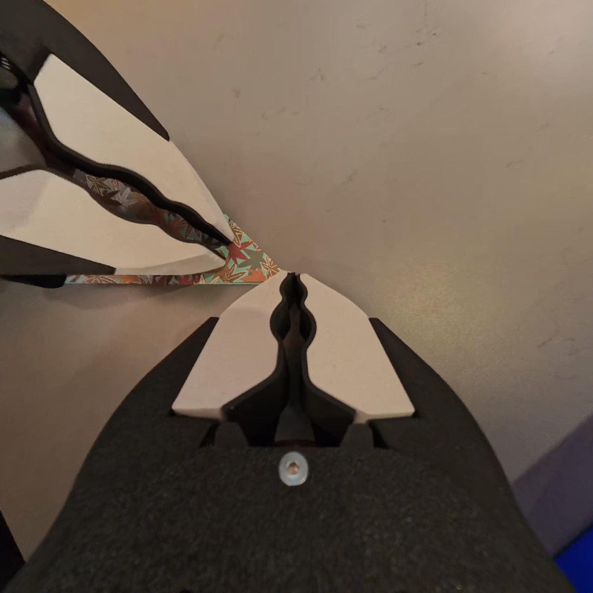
The estimated depth of pixel (457, 121) from the camera is 6 in.
The estimated distance from pixel (412, 367) to pixel (457, 121) is 6 in.
The camera is separated from pixel (584, 500) by 5 in.
From the camera's viewpoint, the farther of pixel (341, 27) and pixel (73, 122) is pixel (341, 27).
The distance from pixel (73, 122) to pixel (279, 407) is 5 in.
